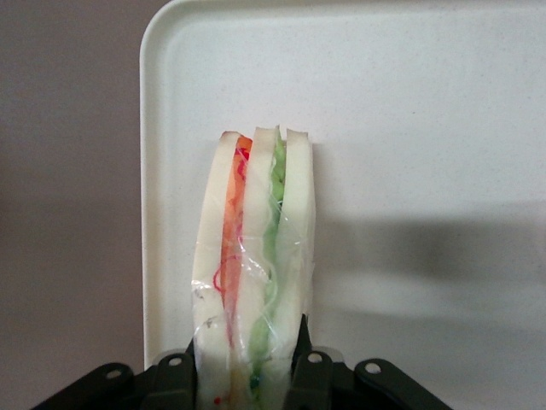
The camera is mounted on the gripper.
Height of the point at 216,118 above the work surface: 0.0 centimetres
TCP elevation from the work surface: 4.7 centimetres
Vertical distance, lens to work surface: 19.4 centimetres
